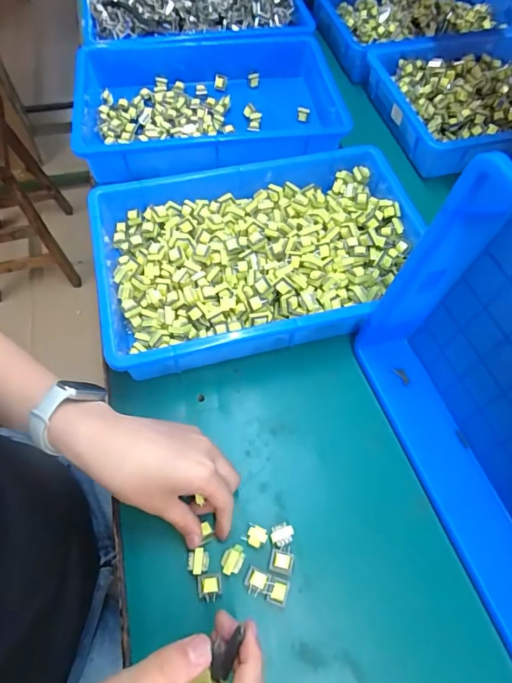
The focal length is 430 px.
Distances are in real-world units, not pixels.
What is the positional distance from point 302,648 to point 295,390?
0.736 ft

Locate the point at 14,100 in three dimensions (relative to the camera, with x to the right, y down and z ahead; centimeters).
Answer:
(-83.1, -82.7, 147.9)

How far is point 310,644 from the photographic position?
0.346 meters

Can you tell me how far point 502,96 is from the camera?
61.4cm

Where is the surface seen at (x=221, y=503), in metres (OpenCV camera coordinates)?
(-0.028, 0.131, 0.348)

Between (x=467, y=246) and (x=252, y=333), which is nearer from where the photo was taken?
(x=467, y=246)

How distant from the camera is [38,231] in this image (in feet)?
4.088

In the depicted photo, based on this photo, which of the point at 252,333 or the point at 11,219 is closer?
the point at 252,333

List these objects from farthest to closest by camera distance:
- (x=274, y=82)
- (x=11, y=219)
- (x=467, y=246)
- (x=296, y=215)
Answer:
1. (x=11, y=219)
2. (x=274, y=82)
3. (x=296, y=215)
4. (x=467, y=246)

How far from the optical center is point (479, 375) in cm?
39.5

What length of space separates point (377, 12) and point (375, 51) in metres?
0.146

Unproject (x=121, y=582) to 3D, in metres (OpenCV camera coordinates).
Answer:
(-0.116, 0.207, 0.370)

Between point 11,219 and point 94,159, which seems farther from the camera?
point 11,219

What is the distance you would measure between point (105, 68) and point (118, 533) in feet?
2.181

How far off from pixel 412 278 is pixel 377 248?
0.384 feet

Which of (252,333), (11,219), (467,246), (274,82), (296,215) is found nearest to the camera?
(467,246)

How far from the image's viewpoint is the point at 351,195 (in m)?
0.547

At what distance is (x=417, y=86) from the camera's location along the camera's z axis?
0.646m

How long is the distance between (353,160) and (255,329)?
0.296 metres

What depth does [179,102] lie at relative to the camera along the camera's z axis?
2.167 ft

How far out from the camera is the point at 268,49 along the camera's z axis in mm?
686

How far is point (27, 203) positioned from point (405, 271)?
1.143 meters

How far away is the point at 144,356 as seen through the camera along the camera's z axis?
0.398 m
